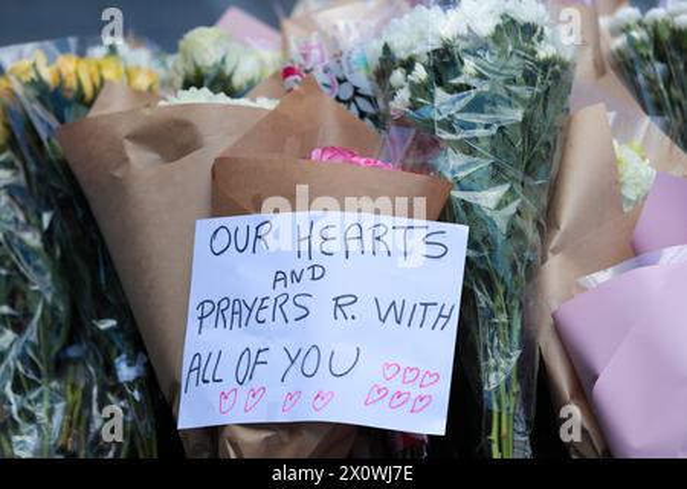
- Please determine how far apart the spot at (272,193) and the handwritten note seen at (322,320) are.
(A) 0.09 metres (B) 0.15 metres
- B
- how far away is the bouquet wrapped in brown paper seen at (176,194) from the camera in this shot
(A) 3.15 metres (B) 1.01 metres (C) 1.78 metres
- C
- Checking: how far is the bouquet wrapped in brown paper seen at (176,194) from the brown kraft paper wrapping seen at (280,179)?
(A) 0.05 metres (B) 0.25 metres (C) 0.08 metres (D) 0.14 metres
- D
